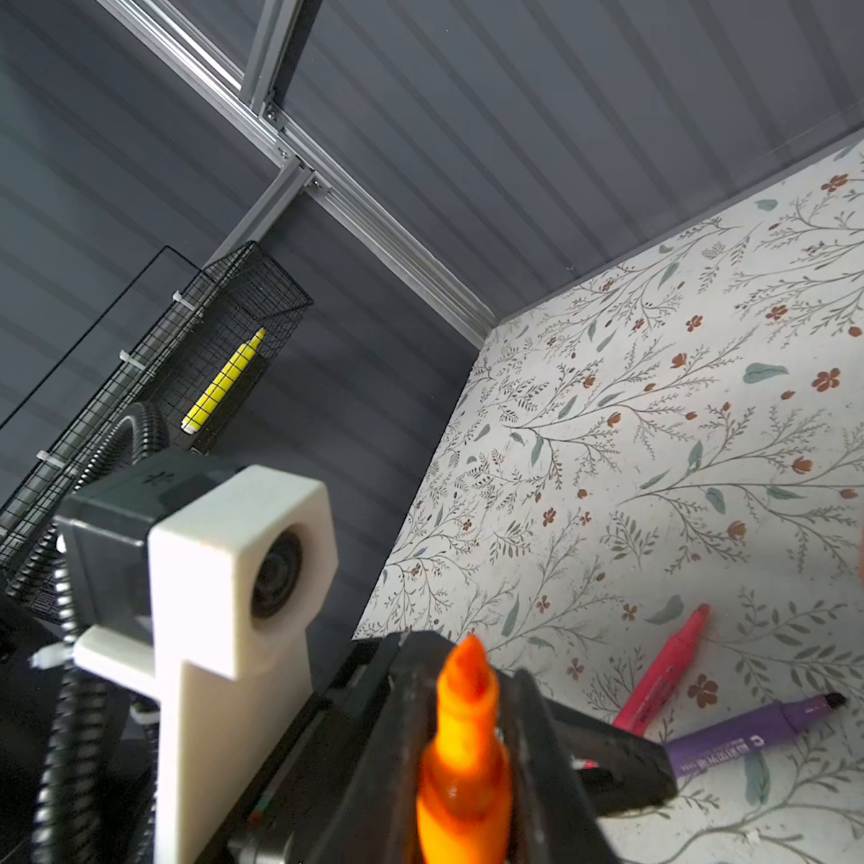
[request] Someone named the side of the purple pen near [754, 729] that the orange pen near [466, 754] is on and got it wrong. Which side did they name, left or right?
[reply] right
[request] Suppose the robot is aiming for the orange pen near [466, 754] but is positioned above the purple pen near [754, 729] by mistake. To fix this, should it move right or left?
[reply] left
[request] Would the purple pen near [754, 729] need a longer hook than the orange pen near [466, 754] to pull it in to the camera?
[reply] yes
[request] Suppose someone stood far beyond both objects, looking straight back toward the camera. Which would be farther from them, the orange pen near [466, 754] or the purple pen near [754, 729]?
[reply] the orange pen
